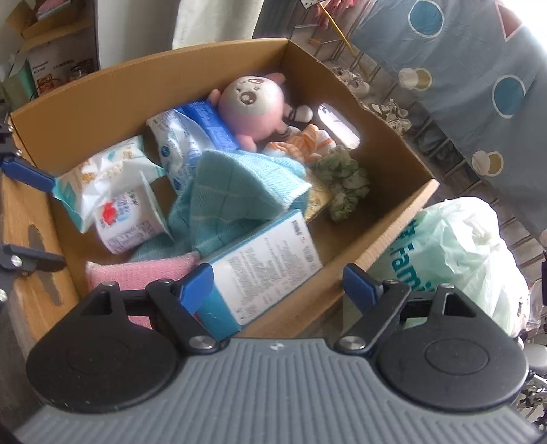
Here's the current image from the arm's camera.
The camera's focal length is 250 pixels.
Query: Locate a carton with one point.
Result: column 263, row 266
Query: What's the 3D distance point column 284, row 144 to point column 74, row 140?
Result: 26.4 cm.
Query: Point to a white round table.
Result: No white round table in view, so I can't say.
